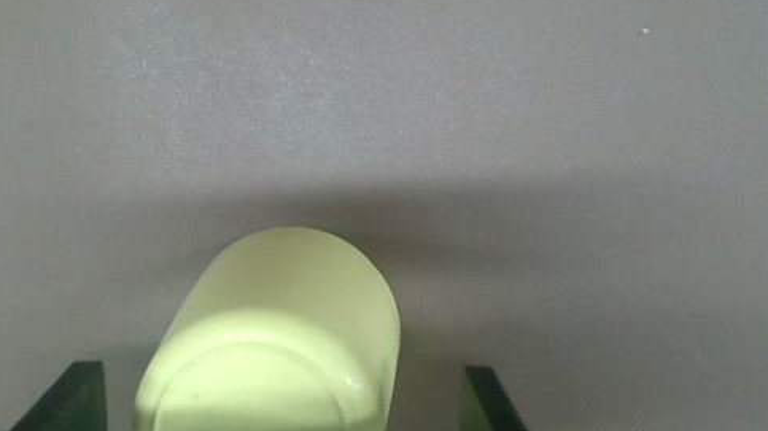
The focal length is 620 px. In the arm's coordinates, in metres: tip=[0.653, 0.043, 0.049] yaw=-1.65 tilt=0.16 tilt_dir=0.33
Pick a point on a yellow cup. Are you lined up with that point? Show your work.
Yellow cup: at (264, 395)
Spot straight below the gripper: (289, 382)
Gap right in the image ≈ -0.002 m
Gap up in the image ≈ 0.008 m, after correcting for the viewing angle (in raw pixels, the point is below the landing spot)
Image right, in the arm's axes = (cos(yaw), sin(yaw)) = (cos(-1.65), sin(-1.65)) = (-0.079, -0.997)
Image up, in the arm's axes = (-sin(yaw), cos(yaw)) = (0.997, -0.079)
Move = gap right · image right + gap up · image up = -0.002 · (-0.079, -0.997) + 0.008 · (0.997, -0.079) = (0.008, 0.001) m
New position = tip + move = (0.653, 0.043) + (0.008, 0.001) = (0.661, 0.044) m
Distance to move = √(0.008² + 0.001²) = 0.008 m
Lined up (within 0.02 m)? 0.008 < 0.02, so yes
